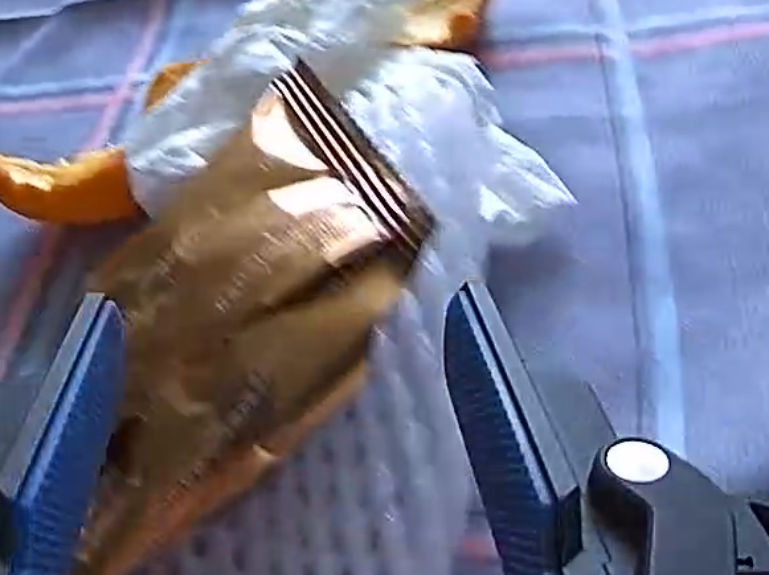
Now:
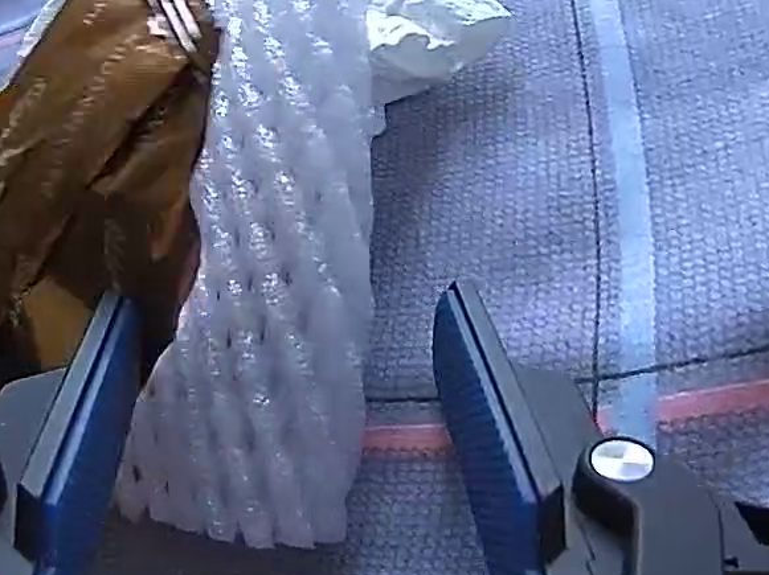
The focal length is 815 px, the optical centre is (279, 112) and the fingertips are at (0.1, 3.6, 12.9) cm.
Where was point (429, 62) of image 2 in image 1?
[509, 234]
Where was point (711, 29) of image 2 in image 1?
[735, 233]
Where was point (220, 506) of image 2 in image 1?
out of view
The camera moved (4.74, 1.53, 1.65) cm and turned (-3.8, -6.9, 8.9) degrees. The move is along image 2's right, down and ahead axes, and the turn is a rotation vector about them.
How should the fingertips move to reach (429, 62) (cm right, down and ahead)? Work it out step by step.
Same point in image 1: (509, 234)
Lens distortion: small
Corrected for the turn = (509, 234) rotated by (3.8, 6.9, -8.9) degrees = (630, 137)
Disparity in x = 630 - 429 = 201 px
Pixels from centre = 630 - 279 = 351 px
Depth = (focal length * move right - pixels from centre * move ahead) / disparity = (815 * 4.74 - 351 * 1.65) / 201 = (3863.1 - 579.15) / 201 = 3283.95 / 201 = 16.3 cm
Right of the camera = (x - centre x) * depth / focal length = (429 - 279) * 16.3 / 815 = 3.0 cm
Down from the camera = (y - centre y) * depth / focal length = (62 - 112) * 16.3 / 815 = -1.0 cm
Offset = (right, down, depth) - fingertips = (3.0, -1.0, 16.3) - (0.1, 3.6, 12.9) = (2.9, -4.6, 3.4) cm
Between the fingers? no
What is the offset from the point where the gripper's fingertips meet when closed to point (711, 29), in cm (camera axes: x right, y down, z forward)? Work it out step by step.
Same point in image 1: (735, 233)
Lens distortion: too large to triangulate
Depth ~ 14.0 cm
Right of the camera ~ 8.3 cm
Down from the camera ~ -1.6 cm
Offset = (right, down, depth) - fingertips = (8.3, -1.6, 14.0) - (0.1, 3.6, 12.9) = (8.2, -5.2, 1.1) cm
Between the fingers? no
